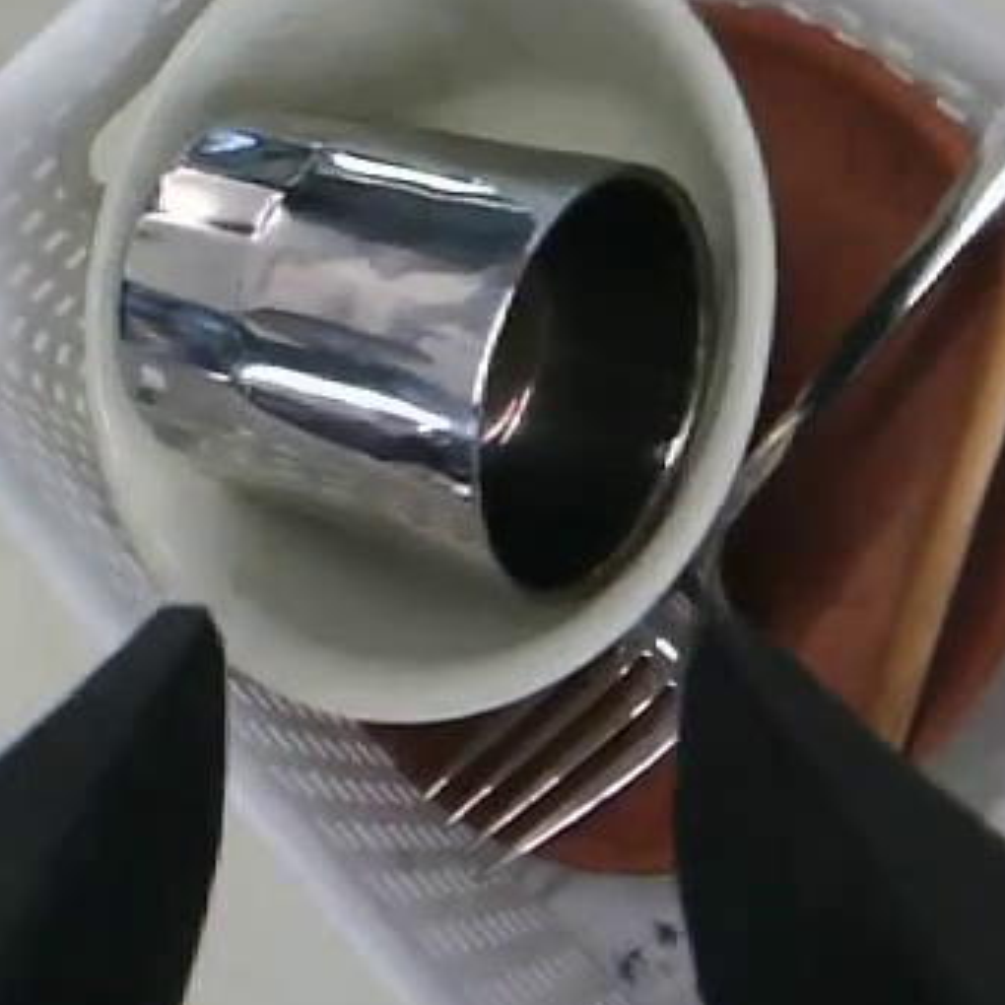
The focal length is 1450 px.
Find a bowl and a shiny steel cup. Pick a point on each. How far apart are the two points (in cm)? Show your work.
Bowl: pixel (471, 13), depth ≈ 23.1 cm
Shiny steel cup: pixel (427, 338), depth ≈ 19.6 cm
Offset in the image plane ≈ 5.2 cm
Depth offset = 23.1 - 19.6 = 3.5 cm
Distance = √(offset in the image plane² + depth offset²) = √(5.2² + 3.5²) = 6.3 cm
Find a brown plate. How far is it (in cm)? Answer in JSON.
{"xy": [861, 143], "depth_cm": 22.7}
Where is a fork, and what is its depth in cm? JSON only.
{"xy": [551, 758], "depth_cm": 24.4}
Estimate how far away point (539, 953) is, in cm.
22.5
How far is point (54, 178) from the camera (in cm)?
25.9
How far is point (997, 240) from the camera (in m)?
0.209
